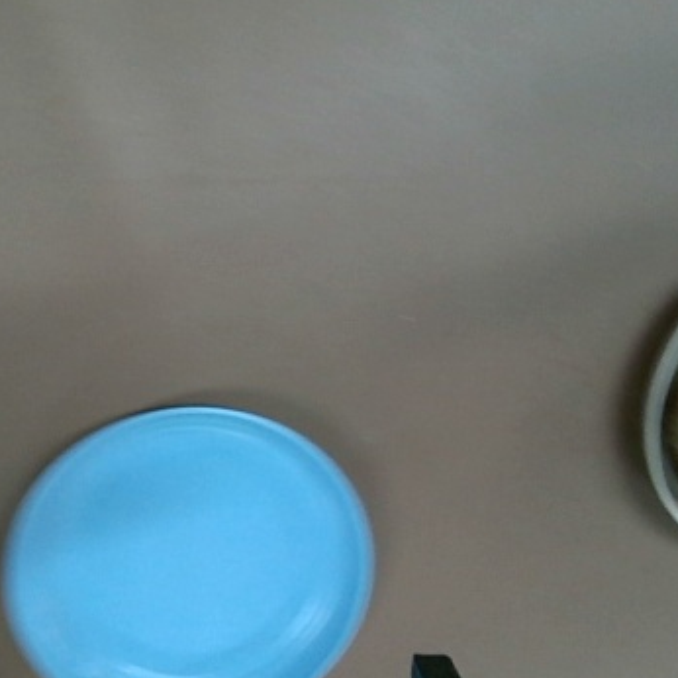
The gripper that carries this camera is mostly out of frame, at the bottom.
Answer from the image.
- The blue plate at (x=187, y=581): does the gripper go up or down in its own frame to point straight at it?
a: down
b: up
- a
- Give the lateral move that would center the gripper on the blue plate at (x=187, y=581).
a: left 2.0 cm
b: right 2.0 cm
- a
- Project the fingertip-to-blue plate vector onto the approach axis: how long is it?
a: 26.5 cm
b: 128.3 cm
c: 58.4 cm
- a
